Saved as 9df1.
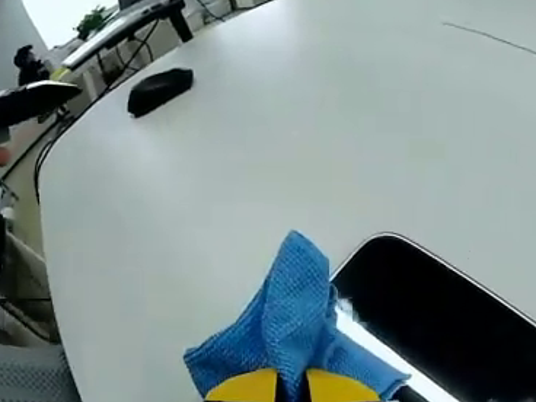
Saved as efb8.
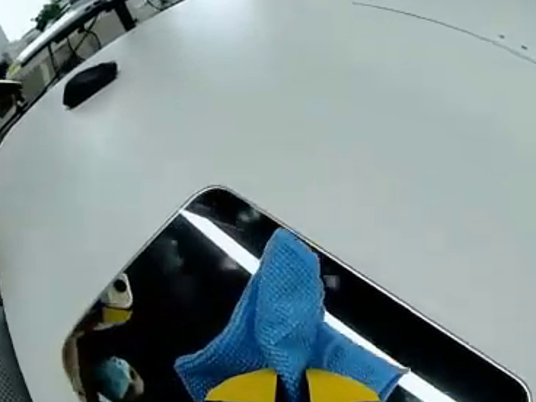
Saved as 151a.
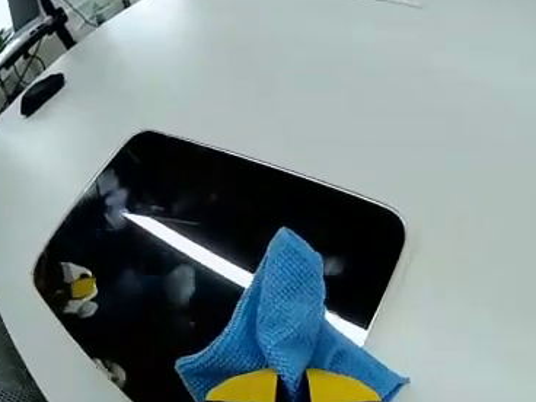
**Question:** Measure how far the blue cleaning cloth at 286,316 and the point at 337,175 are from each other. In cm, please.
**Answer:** approximately 11.1 centimeters

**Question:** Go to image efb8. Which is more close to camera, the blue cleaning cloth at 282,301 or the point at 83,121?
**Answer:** the blue cleaning cloth at 282,301

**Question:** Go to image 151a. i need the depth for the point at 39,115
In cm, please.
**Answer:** approximately 38.6 centimeters

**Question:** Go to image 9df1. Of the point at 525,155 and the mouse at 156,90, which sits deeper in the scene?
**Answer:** the mouse at 156,90

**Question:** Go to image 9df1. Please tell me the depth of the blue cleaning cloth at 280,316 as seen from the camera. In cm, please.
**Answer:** approximately 10.4 centimeters

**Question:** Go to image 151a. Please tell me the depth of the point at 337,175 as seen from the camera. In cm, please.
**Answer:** approximately 18.8 centimeters

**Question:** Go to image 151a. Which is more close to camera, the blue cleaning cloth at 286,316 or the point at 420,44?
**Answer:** the blue cleaning cloth at 286,316

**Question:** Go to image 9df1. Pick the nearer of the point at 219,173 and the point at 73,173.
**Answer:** the point at 219,173

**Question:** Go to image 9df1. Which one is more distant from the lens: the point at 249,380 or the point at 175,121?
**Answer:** the point at 175,121

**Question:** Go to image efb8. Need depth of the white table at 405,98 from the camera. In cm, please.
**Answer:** approximately 22.9 centimeters

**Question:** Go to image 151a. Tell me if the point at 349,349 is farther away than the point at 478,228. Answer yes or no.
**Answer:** no

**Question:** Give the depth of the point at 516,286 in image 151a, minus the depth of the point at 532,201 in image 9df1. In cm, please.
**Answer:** -2.0 centimeters

